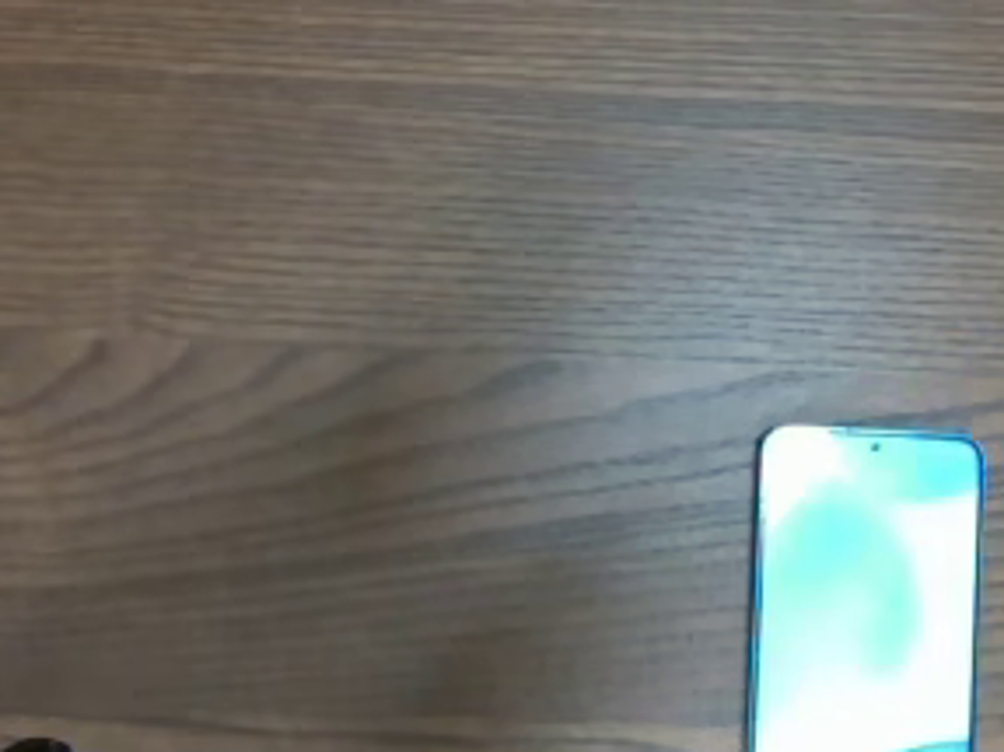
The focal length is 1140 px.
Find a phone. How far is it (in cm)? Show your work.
Position in the image: (872, 491)
Opposite edges: (754, 666), (974, 674)
Apparent size = √((974 − 754)² + (674 − 666)²) = 220 px
Physical size ≈ 7.3 cm
Distance from the camera = focal length × physical size / apparent size = 1140 × 7.3 / 220 = 37.8 cm
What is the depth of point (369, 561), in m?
0.37
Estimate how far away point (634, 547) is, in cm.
37.7
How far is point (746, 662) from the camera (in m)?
0.38
